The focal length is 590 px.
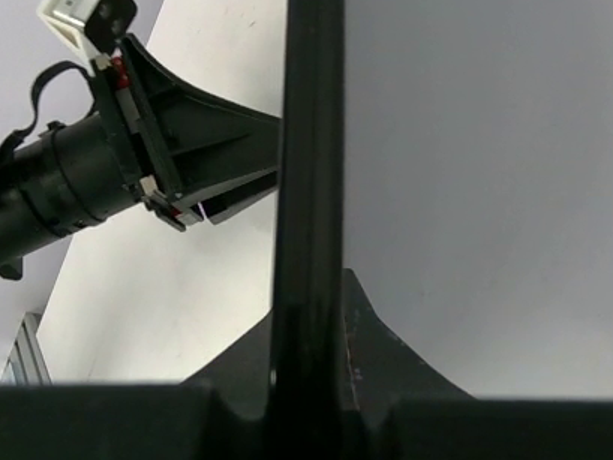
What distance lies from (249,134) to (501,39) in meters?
0.142

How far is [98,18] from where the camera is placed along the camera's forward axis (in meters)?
0.344

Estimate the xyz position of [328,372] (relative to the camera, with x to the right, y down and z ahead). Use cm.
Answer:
(0.3, 1.9, 7.7)

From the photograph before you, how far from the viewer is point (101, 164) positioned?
1.041 feet

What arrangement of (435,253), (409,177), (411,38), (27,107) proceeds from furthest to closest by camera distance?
(27,107) → (411,38) → (409,177) → (435,253)

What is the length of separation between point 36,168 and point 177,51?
0.373 metres

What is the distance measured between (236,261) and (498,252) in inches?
8.88

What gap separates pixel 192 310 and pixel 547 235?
0.999ft

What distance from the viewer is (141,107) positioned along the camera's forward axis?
31.1cm

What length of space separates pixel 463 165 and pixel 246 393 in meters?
0.245

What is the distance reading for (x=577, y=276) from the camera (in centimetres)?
23.6

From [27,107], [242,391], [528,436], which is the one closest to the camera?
[528,436]

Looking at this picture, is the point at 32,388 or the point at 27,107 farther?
the point at 27,107

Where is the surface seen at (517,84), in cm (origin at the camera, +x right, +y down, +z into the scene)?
(10.4, -7.2, 28.3)

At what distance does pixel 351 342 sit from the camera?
0.315 feet

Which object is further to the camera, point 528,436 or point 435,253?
point 435,253

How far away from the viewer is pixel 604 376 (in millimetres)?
218

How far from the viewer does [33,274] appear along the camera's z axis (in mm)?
811

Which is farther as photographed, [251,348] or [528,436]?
[251,348]

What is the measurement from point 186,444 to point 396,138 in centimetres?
31.9

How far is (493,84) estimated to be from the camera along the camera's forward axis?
0.294 m

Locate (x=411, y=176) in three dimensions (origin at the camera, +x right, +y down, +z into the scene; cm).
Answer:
(5.8, -3.0, 32.4)

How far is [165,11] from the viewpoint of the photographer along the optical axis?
72.2cm
